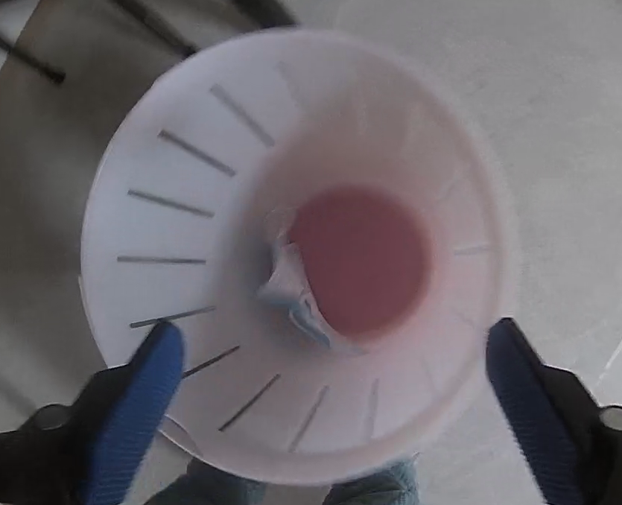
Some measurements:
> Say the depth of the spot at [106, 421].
8.2 cm
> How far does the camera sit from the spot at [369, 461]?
22.5 cm
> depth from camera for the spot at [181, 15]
86.3 cm
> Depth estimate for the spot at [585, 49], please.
64.3 cm
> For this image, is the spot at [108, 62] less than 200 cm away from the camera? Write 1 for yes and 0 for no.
1
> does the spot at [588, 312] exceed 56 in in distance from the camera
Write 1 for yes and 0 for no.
0
